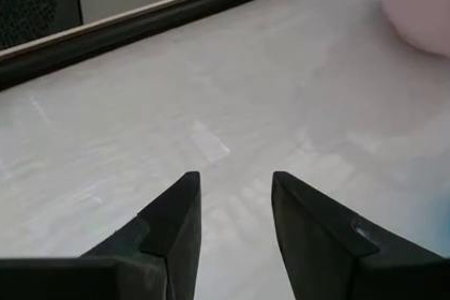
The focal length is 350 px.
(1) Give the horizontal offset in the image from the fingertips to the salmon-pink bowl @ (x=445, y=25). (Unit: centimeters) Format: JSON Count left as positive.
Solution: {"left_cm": -25.3}
